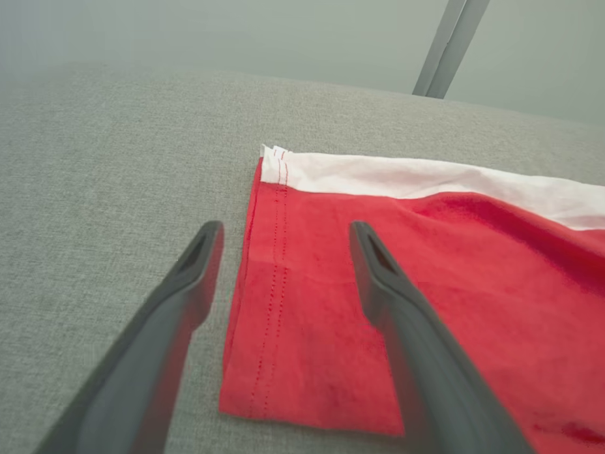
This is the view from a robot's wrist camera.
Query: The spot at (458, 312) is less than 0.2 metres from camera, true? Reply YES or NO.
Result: YES
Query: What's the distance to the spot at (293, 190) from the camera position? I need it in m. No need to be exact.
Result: 0.20 metres
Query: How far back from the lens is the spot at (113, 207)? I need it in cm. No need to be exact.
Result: 18 centimetres
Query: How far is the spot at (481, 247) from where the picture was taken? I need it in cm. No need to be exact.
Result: 17 centimetres
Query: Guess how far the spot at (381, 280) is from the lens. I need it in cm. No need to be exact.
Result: 9 centimetres
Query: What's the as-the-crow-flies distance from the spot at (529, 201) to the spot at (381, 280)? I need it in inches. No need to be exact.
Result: 6 inches
